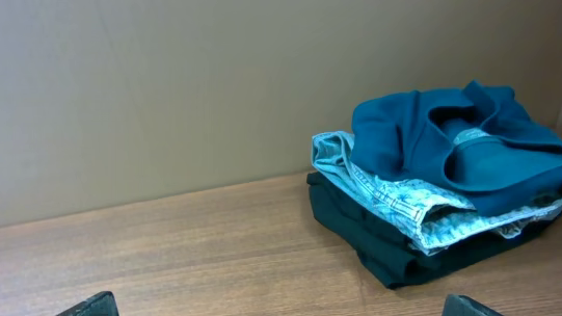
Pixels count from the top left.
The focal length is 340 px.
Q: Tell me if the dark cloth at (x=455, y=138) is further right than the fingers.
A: yep
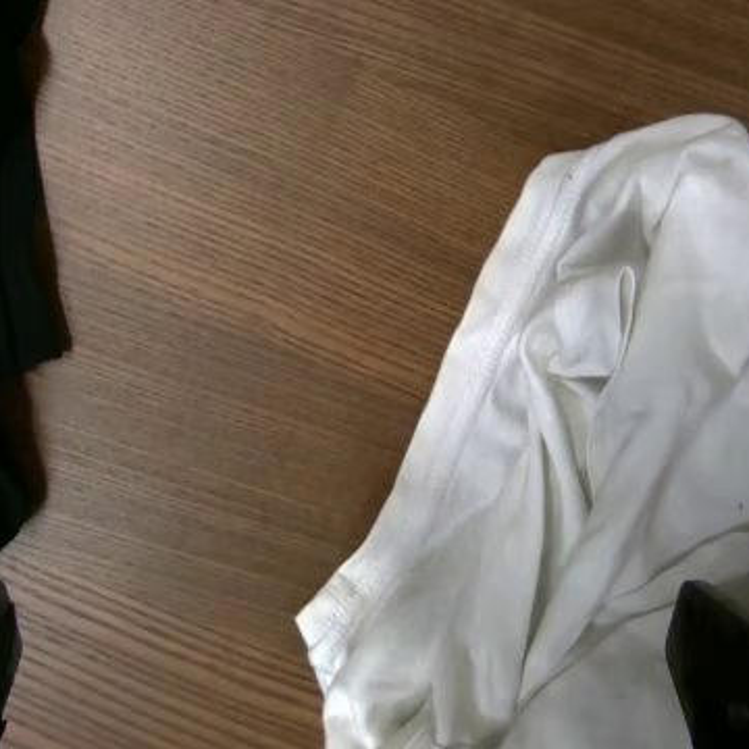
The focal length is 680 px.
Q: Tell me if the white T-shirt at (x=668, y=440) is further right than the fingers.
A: yep
